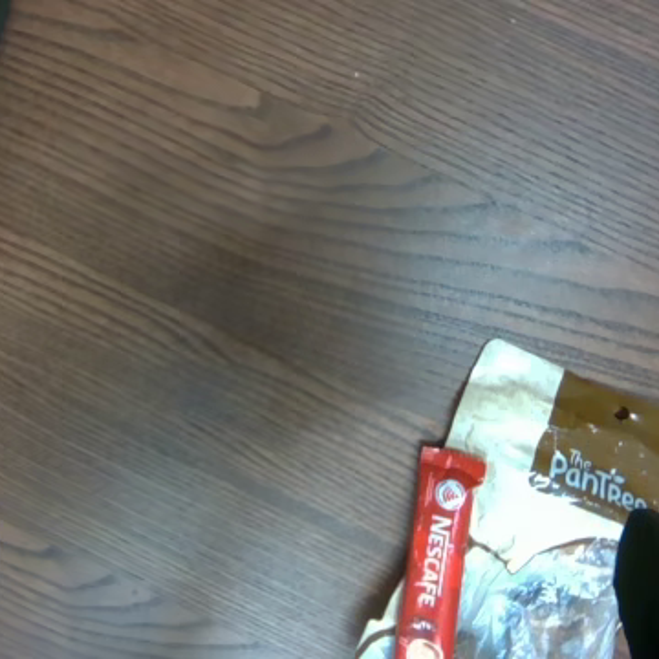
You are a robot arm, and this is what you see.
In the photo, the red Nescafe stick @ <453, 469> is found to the right of the gripper.
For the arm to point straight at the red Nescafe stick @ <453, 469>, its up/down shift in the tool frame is 5.0 in down.
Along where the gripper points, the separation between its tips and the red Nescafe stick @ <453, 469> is 6.9 in.
